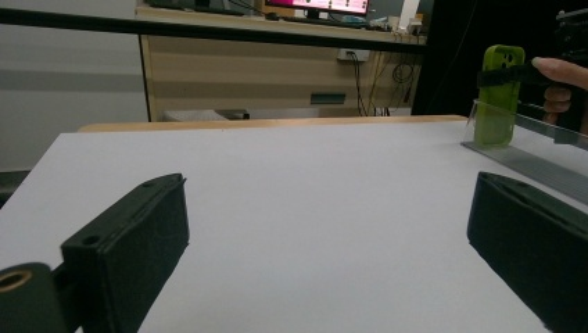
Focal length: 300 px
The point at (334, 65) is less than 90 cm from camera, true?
No.

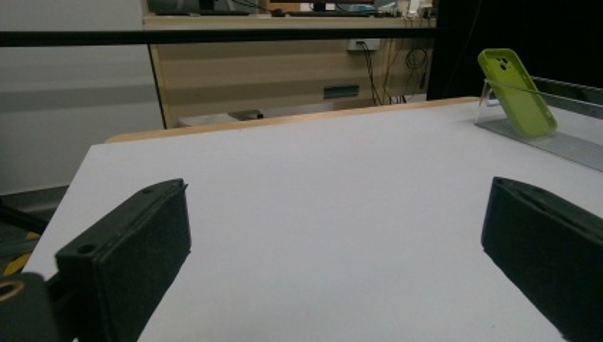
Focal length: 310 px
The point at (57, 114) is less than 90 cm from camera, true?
No.

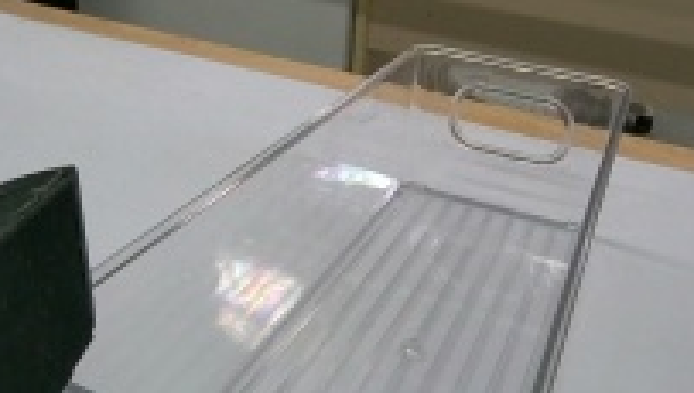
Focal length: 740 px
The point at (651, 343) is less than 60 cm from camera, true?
Yes.

